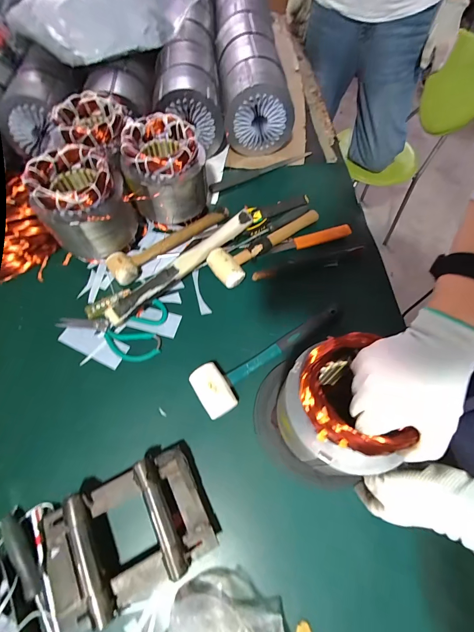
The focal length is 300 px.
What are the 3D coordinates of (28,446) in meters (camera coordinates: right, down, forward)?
(-0.312, 0.196, 0.447)

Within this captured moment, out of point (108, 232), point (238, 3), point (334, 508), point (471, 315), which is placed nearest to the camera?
point (471, 315)

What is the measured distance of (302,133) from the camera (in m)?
0.771

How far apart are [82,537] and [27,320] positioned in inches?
14.46

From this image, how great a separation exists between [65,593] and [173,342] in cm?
34.3

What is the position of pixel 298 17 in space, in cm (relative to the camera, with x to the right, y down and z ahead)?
(21.1, -101.0, 101.8)

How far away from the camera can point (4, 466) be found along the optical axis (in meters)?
0.433

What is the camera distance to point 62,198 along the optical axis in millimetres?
447

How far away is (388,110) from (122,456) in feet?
4.315

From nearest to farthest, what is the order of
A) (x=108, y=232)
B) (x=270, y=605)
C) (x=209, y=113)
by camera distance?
(x=270, y=605) < (x=108, y=232) < (x=209, y=113)

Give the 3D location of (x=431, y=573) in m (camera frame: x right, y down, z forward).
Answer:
(0.253, 0.336, 0.383)

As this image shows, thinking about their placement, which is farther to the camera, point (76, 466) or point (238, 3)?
point (238, 3)

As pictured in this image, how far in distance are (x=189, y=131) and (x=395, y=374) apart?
1.663 ft

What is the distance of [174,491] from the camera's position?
0.402 meters

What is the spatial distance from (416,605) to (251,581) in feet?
0.683

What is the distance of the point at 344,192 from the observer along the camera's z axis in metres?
0.687

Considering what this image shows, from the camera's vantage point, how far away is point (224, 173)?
72.2 centimetres

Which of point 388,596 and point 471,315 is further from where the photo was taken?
point 388,596

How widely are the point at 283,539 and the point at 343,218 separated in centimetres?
58.8

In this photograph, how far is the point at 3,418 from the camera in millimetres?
459

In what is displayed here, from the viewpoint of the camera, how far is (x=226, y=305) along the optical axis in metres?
0.556

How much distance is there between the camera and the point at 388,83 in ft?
3.190

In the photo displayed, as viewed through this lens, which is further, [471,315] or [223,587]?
[223,587]
